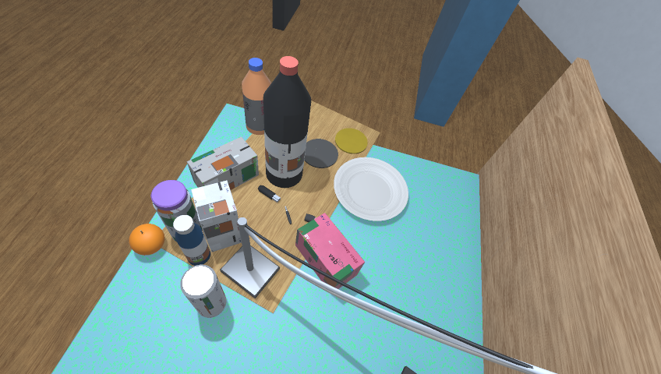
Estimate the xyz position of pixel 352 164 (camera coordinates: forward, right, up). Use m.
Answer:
(0.823, 0.055, 0.057)

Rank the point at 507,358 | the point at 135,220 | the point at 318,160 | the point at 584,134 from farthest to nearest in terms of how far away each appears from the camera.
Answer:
1. the point at 135,220
2. the point at 318,160
3. the point at 584,134
4. the point at 507,358

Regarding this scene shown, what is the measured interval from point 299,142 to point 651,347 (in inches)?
22.25

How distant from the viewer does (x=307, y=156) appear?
0.832 metres

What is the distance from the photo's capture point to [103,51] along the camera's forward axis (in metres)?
2.146

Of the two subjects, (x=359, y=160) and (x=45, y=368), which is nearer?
(x=359, y=160)

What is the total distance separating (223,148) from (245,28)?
2142 mm

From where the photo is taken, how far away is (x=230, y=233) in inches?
24.89

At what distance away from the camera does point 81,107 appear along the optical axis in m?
1.868

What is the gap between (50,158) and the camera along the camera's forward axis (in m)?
1.660

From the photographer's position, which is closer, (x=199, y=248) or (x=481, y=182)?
(x=199, y=248)

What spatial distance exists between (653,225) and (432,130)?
1416mm

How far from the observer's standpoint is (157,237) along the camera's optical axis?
620 mm

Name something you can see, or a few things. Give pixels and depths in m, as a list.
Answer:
- plate (371, 188): 0.803 m
- bottle (191, 240): 0.563 m
- coaster (320, 153): 0.842 m

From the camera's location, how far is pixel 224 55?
229.1 centimetres

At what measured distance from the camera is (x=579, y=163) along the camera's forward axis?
1.707 feet

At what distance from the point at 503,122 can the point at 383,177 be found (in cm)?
188.3

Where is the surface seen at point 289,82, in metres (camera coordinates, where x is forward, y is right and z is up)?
(0.556, -0.069, 0.177)
